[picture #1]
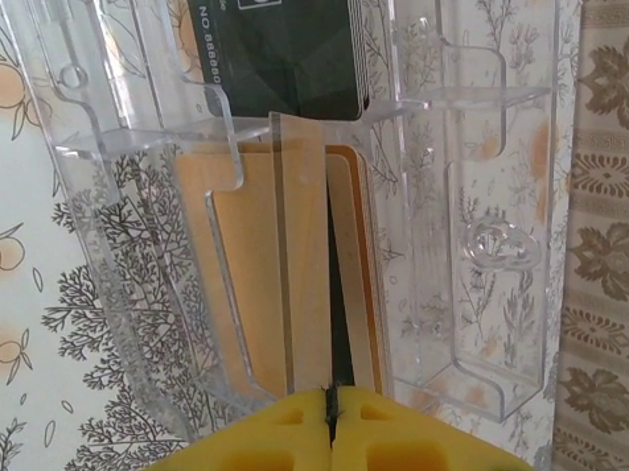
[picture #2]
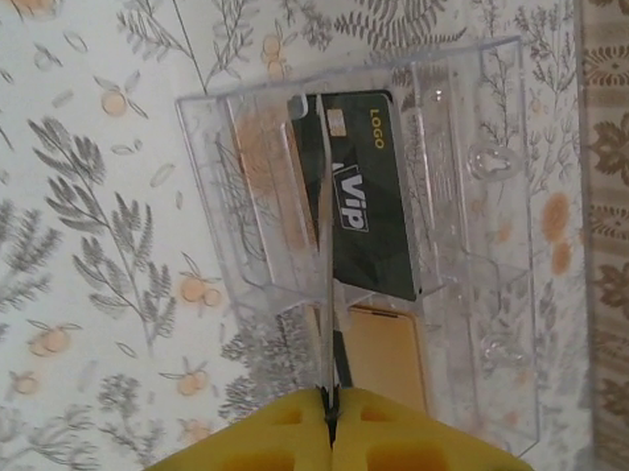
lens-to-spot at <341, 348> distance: 9.7 inches
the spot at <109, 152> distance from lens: 8.2 inches
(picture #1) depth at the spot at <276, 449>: 2.8 inches
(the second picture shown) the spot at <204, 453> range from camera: 2.8 inches
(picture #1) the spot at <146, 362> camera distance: 7.3 inches
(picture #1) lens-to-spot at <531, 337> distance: 15.2 inches
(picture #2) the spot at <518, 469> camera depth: 2.5 inches
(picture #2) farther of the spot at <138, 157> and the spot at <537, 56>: the spot at <537, 56>
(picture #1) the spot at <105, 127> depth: 6.2 inches
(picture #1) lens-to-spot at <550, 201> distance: 14.0 inches
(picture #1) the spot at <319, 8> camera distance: 4.4 inches
